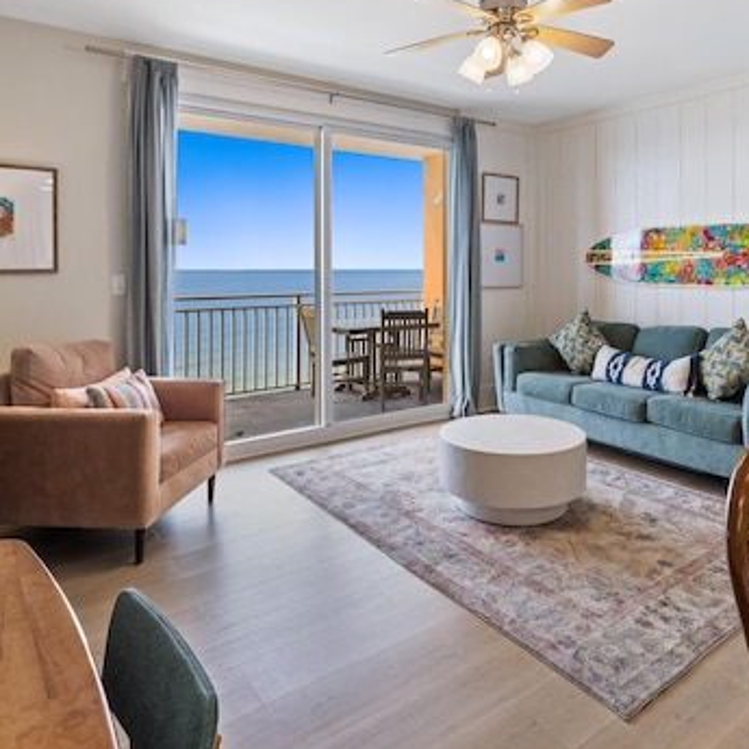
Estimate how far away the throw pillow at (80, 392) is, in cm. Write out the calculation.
Endpoints: (50, 398), (130, 375)
Physical size: about 38.2 cm
Apparent size = sqrt((130 - 50)^2 + (398 - 375)^2) = 83 px
Focal length: about 630 px
Distance = focal length * physical size / apparent size = 630 * 38.2 / 83 = 290.0 cm
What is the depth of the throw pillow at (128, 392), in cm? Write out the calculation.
Endpoints: (85, 389), (159, 398)
Physical size: about 36.5 cm
Apparent size = sqrt((159 - 85)^2 + (398 - 389)^2) = 75 px
Distance = focal length * physical size / apparent size = 630 * 36.5 / 75 = 306.6 cm
